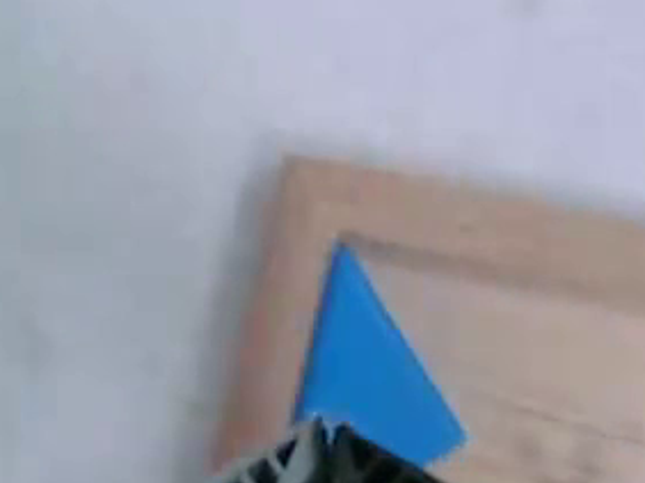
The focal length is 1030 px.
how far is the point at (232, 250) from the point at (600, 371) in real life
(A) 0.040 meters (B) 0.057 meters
B
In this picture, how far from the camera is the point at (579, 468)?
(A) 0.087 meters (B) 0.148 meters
B
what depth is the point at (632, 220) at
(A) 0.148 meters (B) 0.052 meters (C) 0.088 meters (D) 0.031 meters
A
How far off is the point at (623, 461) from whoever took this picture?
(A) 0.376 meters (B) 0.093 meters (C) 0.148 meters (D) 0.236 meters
C
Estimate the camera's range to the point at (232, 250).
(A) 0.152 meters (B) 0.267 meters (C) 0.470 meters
A
